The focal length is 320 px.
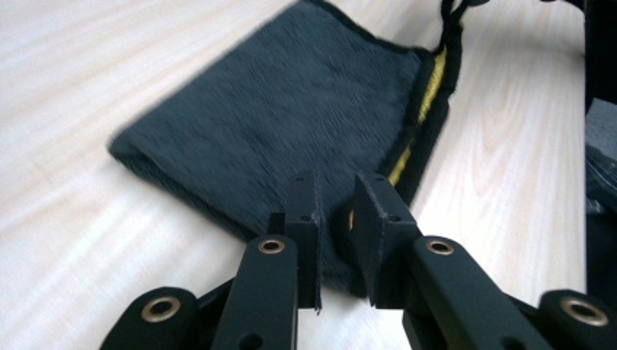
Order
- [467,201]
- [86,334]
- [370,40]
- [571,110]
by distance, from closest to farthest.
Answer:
[86,334] < [467,201] < [370,40] < [571,110]

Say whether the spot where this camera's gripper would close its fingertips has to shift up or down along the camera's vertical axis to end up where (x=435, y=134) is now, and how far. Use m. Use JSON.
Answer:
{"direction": "up", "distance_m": 0.034}

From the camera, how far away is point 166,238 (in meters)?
0.153

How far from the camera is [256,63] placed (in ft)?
0.742

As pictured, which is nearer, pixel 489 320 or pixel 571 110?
pixel 489 320

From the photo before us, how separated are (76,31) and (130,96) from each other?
8.3 centimetres

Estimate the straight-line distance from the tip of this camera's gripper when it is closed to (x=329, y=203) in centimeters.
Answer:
5.6

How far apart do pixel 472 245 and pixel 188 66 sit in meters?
0.220

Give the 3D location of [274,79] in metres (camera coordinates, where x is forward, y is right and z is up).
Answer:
(0.221, -0.024, 0.067)

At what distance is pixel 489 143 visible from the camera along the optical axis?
23.1 cm

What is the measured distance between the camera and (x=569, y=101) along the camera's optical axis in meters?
0.281

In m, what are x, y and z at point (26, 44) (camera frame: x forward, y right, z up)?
(0.213, -0.191, 0.089)

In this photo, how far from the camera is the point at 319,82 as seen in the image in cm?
22.6

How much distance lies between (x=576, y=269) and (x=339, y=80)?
0.615 ft

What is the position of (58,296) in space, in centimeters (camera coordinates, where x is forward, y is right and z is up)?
(13.2, -10.5, -5.1)

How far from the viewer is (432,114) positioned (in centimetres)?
21.6

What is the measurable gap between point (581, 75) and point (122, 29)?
420 mm

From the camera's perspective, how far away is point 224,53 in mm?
228

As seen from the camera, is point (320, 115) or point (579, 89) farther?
point (579, 89)

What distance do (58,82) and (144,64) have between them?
0.170 ft

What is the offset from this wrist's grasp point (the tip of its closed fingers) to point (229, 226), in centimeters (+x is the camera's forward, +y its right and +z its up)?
(4.5, -4.9, -1.8)

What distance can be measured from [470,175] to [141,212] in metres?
0.199

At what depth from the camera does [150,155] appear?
16.5 centimetres

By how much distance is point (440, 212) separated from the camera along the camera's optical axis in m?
0.188

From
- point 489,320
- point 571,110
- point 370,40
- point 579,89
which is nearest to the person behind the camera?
point 489,320

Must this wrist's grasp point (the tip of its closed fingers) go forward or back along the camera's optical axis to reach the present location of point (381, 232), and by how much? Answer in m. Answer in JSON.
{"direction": "back", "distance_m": 0.039}
